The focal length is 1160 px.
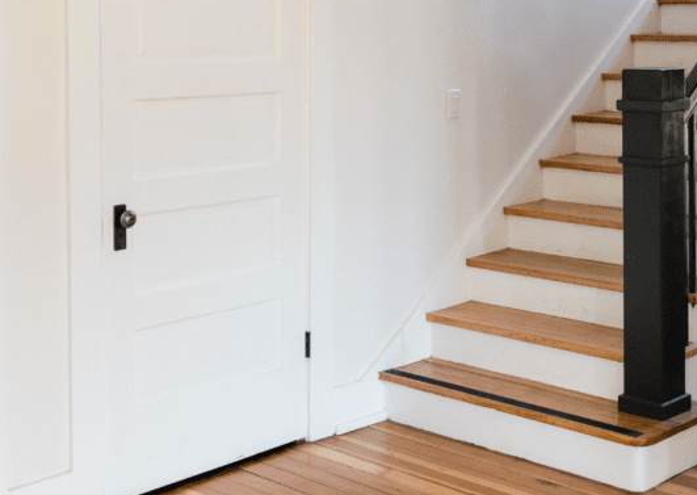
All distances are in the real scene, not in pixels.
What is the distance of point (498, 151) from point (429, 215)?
1.61ft

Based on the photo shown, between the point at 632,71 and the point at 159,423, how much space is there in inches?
73.9

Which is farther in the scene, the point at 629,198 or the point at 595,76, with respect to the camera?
the point at 595,76

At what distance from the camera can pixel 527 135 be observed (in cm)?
493

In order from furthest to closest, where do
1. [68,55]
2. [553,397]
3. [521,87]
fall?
[521,87]
[553,397]
[68,55]

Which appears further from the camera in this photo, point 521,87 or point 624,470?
point 521,87

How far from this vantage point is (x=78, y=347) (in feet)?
11.5

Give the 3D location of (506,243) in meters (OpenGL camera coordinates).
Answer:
(0.66, 0.02, -4.87)

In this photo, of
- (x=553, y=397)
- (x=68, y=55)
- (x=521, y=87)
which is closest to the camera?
(x=68, y=55)

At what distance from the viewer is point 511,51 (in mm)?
4783

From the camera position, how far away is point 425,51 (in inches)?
173

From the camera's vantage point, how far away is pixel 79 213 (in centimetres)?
345

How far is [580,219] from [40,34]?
7.31 feet

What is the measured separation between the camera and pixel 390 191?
4.34 metres

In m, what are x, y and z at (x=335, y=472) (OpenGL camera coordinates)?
(-0.04, -0.75, -3.94)

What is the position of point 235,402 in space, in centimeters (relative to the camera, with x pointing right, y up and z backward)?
(-37, -52, -397)

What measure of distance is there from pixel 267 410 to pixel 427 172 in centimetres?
111

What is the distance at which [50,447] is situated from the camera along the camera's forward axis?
3501 mm

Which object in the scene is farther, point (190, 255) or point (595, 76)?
point (595, 76)

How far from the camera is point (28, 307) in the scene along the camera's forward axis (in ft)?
11.2

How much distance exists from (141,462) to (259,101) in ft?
3.98

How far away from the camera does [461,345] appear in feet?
14.6

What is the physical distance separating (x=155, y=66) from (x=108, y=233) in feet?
1.73
